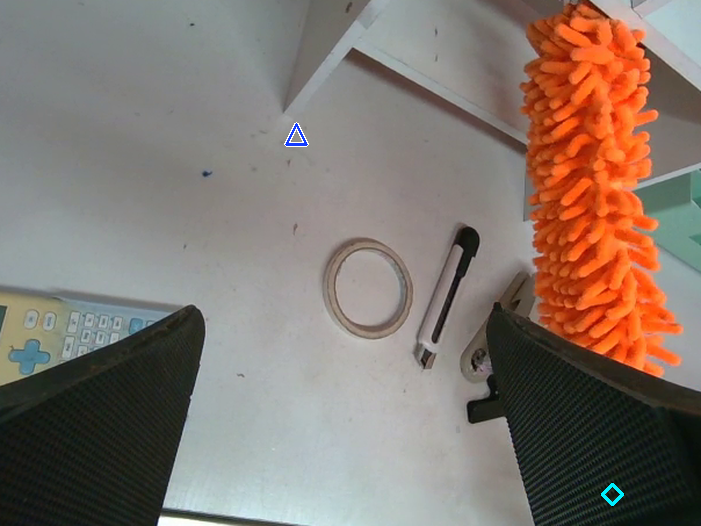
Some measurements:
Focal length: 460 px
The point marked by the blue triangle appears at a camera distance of 430 millimeters.
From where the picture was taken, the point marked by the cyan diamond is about 76 millimeters away.
